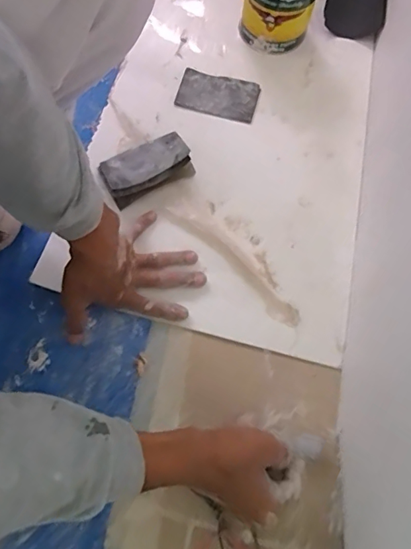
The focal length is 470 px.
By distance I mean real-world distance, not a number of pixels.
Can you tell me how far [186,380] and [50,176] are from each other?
28.9 cm

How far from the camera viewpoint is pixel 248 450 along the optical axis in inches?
17.66

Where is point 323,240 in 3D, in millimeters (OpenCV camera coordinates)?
(149, -46, 600)

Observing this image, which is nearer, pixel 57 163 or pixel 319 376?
pixel 57 163

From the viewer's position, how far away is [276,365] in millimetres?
565

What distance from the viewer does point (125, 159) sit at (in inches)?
24.08

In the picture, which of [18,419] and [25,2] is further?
[18,419]

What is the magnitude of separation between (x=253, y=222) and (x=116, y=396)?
0.858 feet

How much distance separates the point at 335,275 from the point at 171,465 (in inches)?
11.48

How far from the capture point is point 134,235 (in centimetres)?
57.9

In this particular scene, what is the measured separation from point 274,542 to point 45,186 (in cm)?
41.1

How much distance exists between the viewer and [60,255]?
0.565 meters

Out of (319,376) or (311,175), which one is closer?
(319,376)

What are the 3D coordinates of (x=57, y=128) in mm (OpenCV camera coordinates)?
(-117, -115, 352)

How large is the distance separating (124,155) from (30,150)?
286 mm

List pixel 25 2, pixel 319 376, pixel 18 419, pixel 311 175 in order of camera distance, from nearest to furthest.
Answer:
pixel 25 2
pixel 18 419
pixel 319 376
pixel 311 175

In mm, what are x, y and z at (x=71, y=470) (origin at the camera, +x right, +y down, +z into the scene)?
(-99, 139, 372)

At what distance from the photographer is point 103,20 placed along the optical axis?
323 mm

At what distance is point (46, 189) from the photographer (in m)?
0.368

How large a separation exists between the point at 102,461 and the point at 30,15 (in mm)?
336

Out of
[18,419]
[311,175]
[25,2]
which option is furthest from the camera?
[311,175]

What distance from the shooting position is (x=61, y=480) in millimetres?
367

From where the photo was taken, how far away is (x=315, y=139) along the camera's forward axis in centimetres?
65.3
